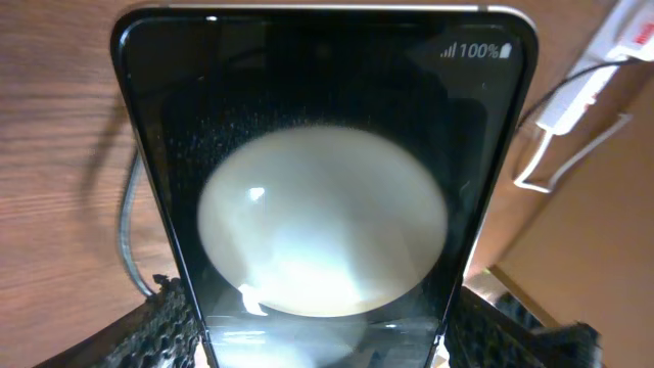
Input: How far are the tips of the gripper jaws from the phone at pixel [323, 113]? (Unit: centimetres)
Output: 5.7
